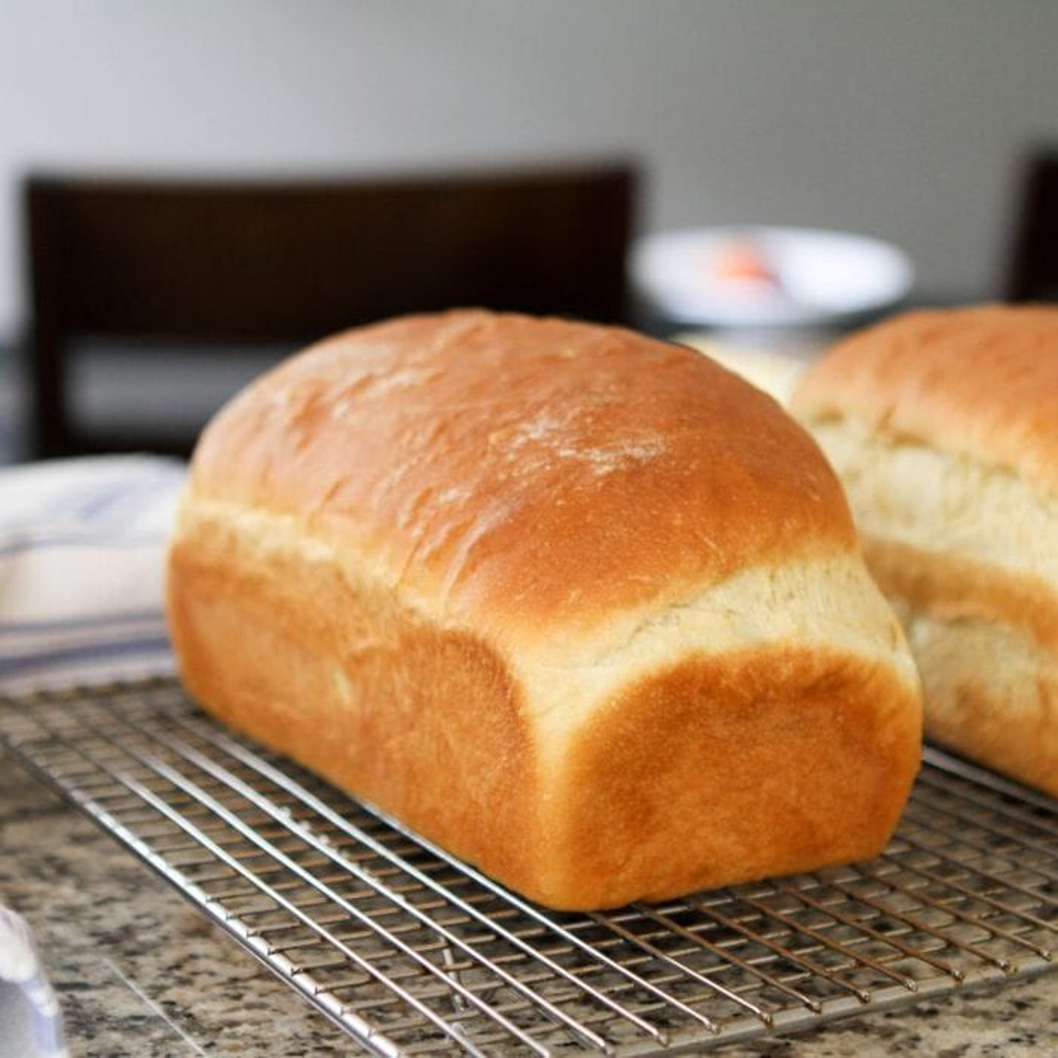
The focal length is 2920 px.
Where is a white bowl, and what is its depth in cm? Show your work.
Position in the image: (777, 278)
Edges: (632, 275), (910, 278)
Size in the image = sqrt((910 - 632)**2 + (278 - 275)**2) = 278 px
True size ~ 22.5 cm
Depth = focal length * true size / size in the image = 2920 * 22.5 / 278 = 236.3 cm
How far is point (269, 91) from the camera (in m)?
2.94
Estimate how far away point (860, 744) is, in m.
0.94
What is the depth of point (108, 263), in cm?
160.4
